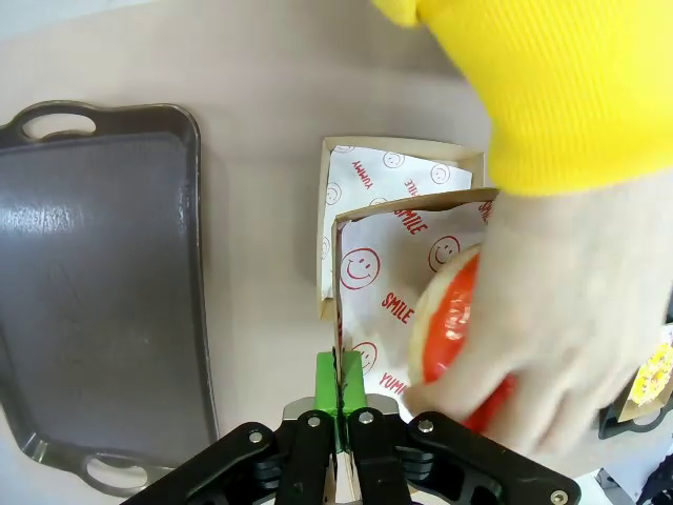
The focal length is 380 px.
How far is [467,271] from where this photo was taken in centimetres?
14.3

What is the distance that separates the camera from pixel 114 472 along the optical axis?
0.350 metres

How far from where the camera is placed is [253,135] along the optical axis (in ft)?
0.957

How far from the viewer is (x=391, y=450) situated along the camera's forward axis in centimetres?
8.8

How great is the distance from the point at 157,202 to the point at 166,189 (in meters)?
0.014

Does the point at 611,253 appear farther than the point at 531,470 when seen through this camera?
Yes

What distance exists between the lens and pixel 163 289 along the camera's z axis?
30.8 centimetres

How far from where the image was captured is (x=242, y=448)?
88 millimetres

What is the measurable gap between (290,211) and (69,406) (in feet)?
1.079

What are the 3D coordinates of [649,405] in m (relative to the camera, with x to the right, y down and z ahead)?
(0.463, 0.218, 0.391)

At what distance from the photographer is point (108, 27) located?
25.2cm

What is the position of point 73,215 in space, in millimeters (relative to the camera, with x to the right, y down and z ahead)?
(-236, -38, 284)

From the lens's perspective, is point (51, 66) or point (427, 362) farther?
point (51, 66)

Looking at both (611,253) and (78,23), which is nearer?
(611,253)

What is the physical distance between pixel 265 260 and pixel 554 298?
0.245 metres

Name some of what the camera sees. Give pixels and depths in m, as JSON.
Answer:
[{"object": "cardboard box", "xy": [384, 264], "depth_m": 0.139}]

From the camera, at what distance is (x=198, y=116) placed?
0.927 ft

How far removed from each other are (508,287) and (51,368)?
42.6 cm
